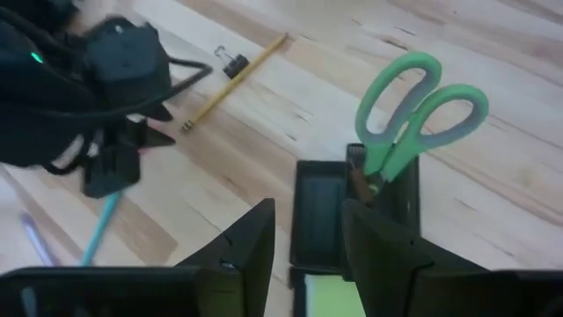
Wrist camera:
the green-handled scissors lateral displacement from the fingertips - 8 cm right
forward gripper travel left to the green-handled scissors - 9 cm
